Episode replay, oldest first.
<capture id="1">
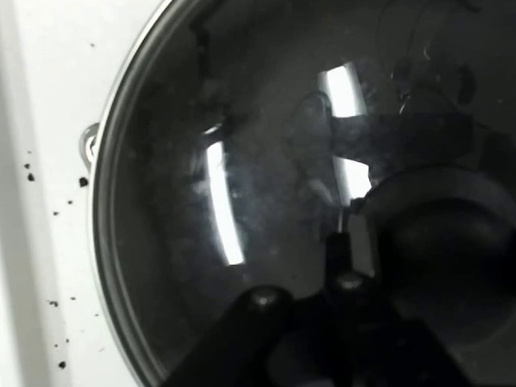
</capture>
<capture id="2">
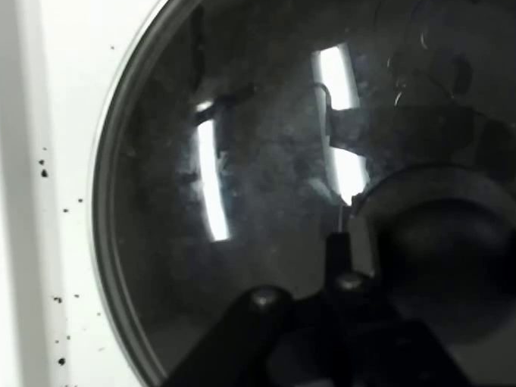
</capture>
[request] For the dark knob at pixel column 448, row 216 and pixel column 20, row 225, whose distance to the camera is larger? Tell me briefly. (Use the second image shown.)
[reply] My answer is pixel column 20, row 225.
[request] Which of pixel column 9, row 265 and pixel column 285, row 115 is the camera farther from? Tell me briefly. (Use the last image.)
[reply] Pixel column 9, row 265, it's more distant.
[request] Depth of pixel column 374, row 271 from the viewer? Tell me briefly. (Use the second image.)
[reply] It's about 13.1 cm away.
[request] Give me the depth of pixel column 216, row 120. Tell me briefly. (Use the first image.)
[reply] Around 20.9 cm.
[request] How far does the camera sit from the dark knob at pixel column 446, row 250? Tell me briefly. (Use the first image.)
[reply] Depth: 14.3 cm.
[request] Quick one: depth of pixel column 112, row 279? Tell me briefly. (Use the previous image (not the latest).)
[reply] Its depth is about 21.4 cm.
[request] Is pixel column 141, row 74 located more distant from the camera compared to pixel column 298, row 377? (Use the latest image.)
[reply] yes
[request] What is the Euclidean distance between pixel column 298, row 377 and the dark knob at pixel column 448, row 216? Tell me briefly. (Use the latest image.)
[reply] I get 6.1 cm.
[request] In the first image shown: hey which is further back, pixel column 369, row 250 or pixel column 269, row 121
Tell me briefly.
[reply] Pixel column 269, row 121 is farther.
